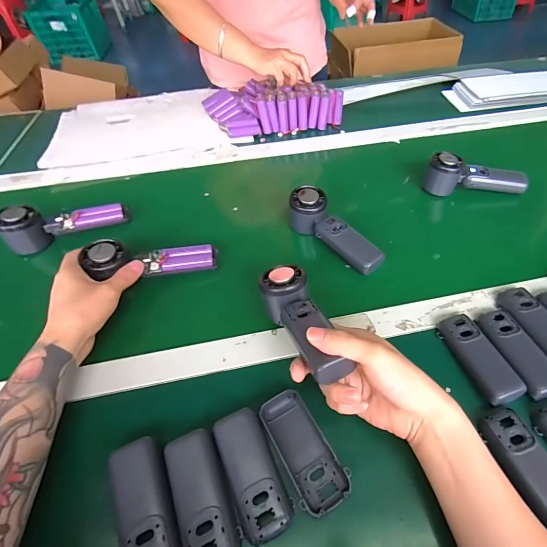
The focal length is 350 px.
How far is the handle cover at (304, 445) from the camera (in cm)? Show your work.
Edge pixels: (280, 393), (334, 508)
True size ≈ 11.9 cm
Size in pixels = sqrt((334 - 280)^2 + (508 - 393)^2) = 127 px
Depth = focal length * true size / size in pixels = 350 * 11.9 / 127 = 32.8 cm
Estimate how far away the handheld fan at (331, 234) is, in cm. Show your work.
Edge pixels: (291, 192), (369, 273)
True size ≈ 16.1 cm
Size in pixels = sqrt((369 - 291)^2 + (273 - 192)^2) = 112 px
Depth = focal length * true size / size in pixels = 350 * 16.1 / 112 = 50.3 cm
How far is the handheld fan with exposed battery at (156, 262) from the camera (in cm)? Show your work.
Edge pixels: (78, 260), (217, 260)
True size ≈ 18.5 cm
Size in pixels = 217 - 78 = 139 px
Depth = focal length * true size / size in pixels = 350 * 18.5 / 139 = 46.6 cm
